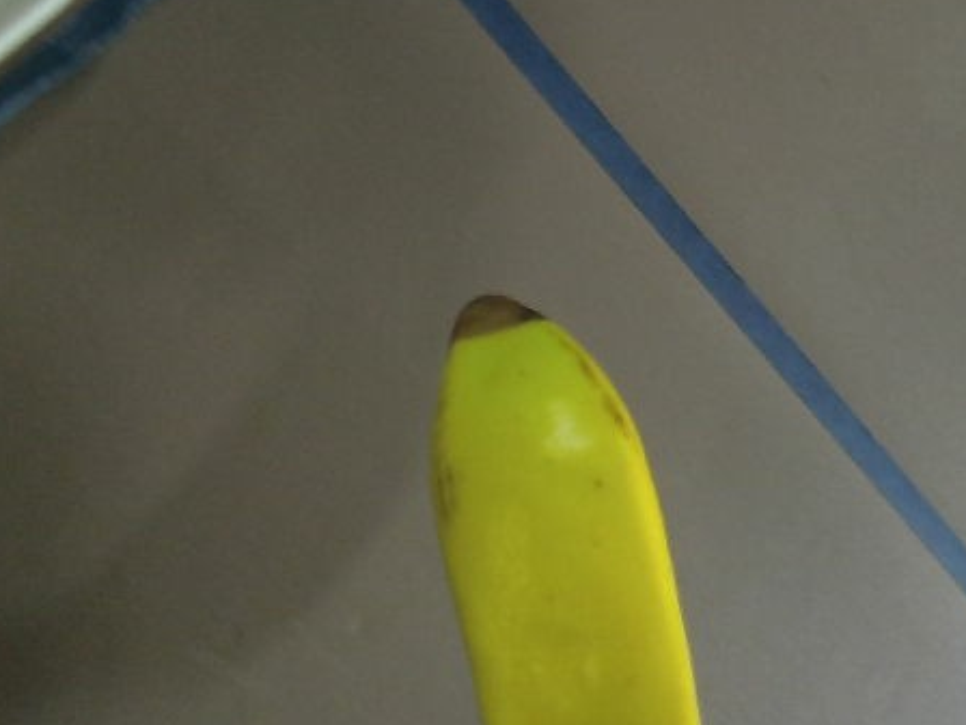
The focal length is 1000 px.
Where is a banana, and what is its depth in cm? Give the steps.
Location: (548, 510)
Endpoints: (456, 601), (670, 558)
Span in pixels = √((670 - 456)² + (601 - 558)²) = 218 px
True span ≈ 3.2 cm
Depth = focal length · true span / span in pixels = 1000 · 3.2 / 218 = 14.7 cm
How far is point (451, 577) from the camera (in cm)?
14.8
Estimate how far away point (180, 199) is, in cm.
23.8
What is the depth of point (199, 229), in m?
0.239
